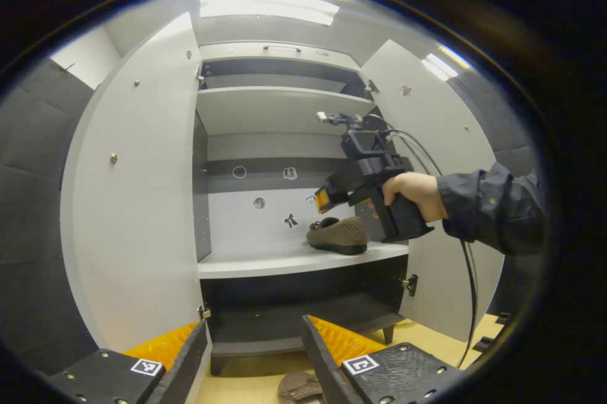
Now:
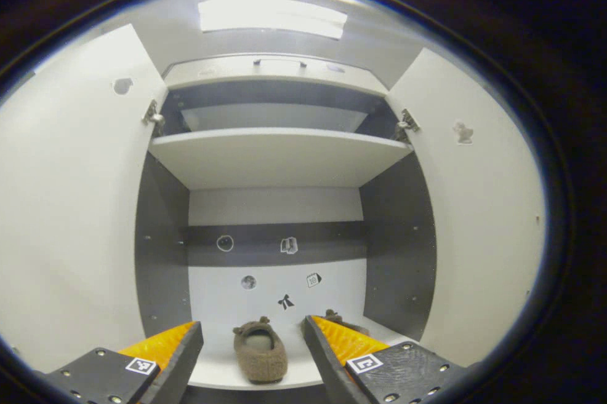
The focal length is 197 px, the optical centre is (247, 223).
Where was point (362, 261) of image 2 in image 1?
hidden
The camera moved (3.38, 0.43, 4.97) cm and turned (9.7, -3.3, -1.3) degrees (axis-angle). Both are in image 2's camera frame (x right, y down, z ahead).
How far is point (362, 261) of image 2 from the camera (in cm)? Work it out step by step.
Same point in image 1: hidden, so can't triangulate
Depth by eye ≈ 51.2 cm
